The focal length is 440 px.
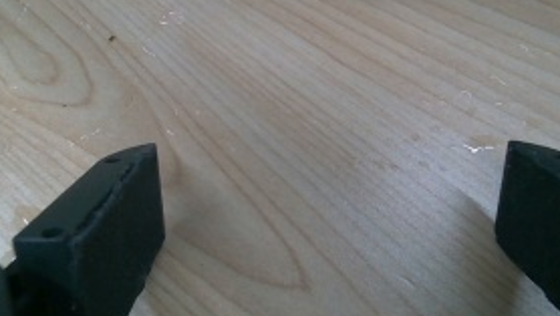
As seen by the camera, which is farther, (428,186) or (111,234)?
(428,186)

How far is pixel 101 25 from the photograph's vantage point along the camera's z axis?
0.134 meters

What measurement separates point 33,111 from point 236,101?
0.182 feet

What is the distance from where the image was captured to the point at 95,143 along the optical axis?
0.115 meters

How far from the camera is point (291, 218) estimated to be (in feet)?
0.344

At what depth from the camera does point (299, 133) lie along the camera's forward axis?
0.115 m

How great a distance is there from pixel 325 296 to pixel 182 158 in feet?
0.160

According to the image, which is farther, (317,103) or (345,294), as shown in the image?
(317,103)

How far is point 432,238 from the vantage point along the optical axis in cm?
10.1

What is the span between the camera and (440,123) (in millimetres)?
115

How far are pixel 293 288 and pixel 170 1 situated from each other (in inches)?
3.78

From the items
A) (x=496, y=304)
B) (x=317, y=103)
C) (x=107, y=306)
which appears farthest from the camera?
(x=317, y=103)

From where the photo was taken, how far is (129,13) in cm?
13.6

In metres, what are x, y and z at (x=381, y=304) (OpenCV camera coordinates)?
(0.022, 0.032, 0.096)

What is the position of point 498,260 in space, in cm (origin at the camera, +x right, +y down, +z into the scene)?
(5.0, 2.3, 9.9)

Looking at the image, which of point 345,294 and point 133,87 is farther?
point 133,87

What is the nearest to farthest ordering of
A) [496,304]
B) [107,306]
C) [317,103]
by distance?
[107,306]
[496,304]
[317,103]

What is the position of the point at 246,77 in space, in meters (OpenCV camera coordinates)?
(-0.009, -0.023, 0.123)

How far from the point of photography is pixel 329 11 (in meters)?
0.134

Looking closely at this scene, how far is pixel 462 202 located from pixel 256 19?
7.9cm

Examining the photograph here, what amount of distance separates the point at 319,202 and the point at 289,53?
0.047 metres

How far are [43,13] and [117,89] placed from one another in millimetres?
42

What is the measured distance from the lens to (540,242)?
0.076 metres
